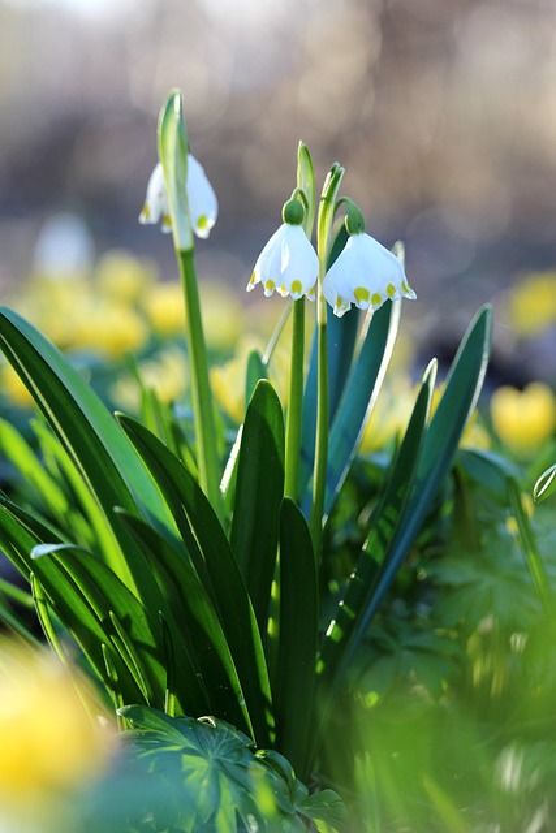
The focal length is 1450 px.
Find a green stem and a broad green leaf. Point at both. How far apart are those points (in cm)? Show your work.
Green stem: at (320, 354), depth ≈ 46.3 cm
Broad green leaf: at (376, 552), depth ≈ 49.6 cm
Offset across the image ≈ 6.9 cm
Depth offset = 49.6 - 46.3 = 3.3 cm
Straight-line distance = √(offset across the image² + depth offset²) = √(6.9² + 3.3²) = 7.6 cm
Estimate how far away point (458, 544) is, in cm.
57.0
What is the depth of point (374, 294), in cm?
43.8
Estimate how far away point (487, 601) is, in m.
0.52
